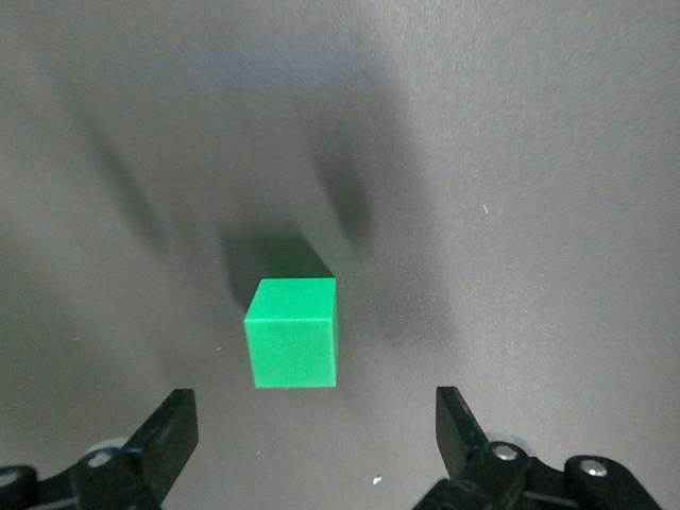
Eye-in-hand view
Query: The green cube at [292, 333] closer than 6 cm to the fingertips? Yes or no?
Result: Yes
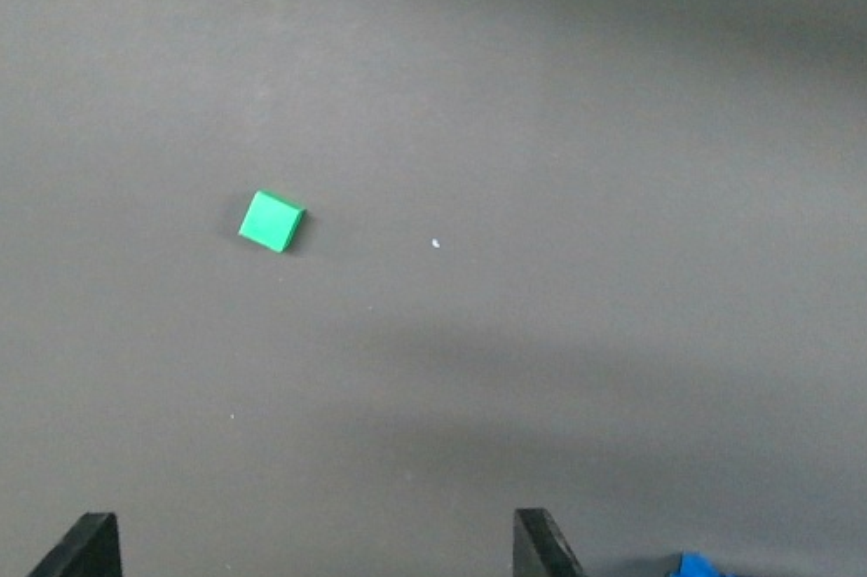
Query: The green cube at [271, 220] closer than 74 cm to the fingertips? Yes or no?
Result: Yes
